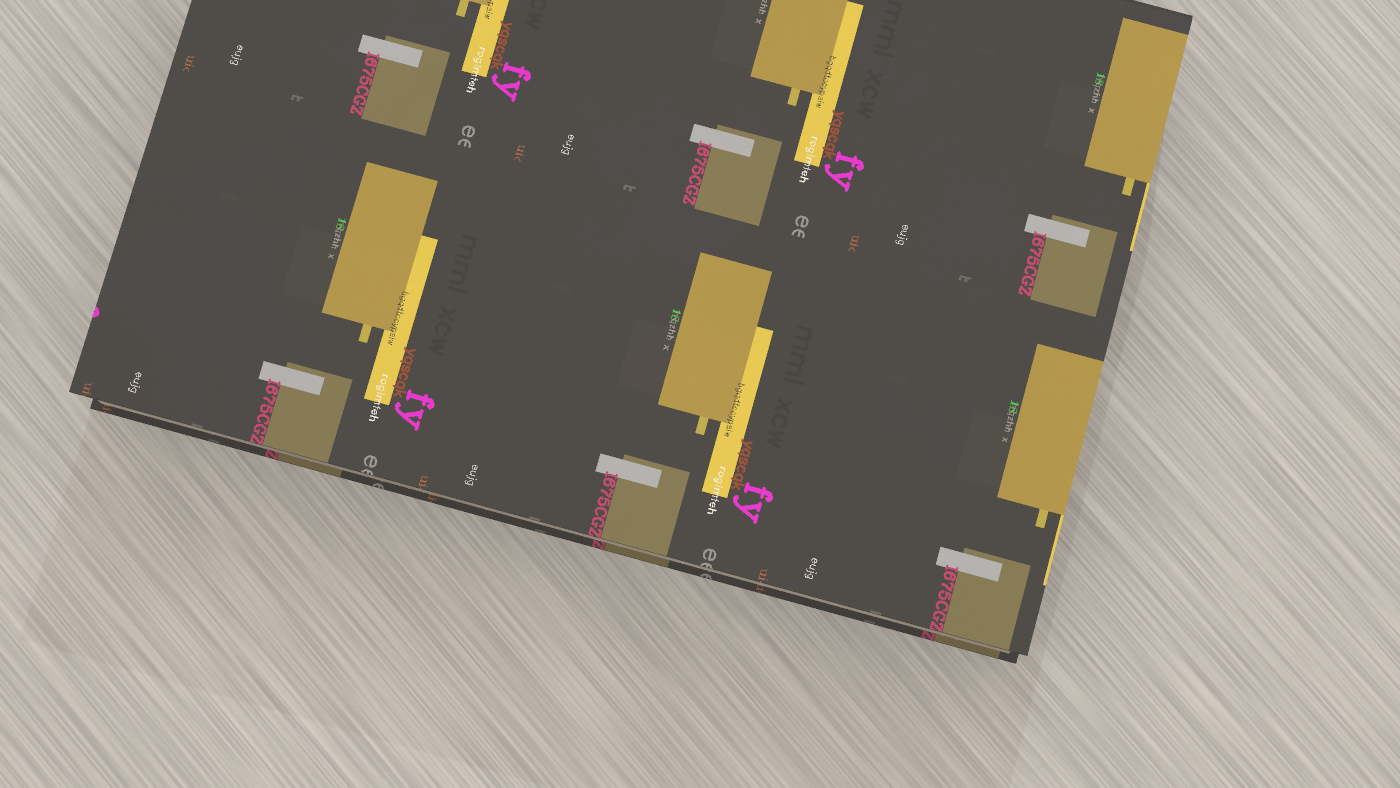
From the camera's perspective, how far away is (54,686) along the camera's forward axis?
0.61m

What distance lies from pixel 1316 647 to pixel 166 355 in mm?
235

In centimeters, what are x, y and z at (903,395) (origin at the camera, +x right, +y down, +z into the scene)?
(4.0, 0.0, 59.7)

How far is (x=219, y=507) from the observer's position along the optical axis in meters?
0.62

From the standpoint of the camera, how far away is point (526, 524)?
614 mm

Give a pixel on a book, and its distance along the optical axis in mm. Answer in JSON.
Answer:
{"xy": [659, 273], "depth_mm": 601}

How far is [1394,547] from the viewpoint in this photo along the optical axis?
61.5cm

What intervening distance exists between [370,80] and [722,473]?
0.345ft

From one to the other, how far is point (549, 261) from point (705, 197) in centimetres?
3.3

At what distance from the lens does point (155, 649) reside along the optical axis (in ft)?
2.00

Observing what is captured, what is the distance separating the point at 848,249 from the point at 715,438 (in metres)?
0.05

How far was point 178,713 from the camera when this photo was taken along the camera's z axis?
60.9cm

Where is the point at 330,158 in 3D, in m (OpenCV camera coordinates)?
(-0.073, -0.047, 0.605)

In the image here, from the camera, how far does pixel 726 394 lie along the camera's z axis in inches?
23.51

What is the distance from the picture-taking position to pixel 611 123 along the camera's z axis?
606 mm
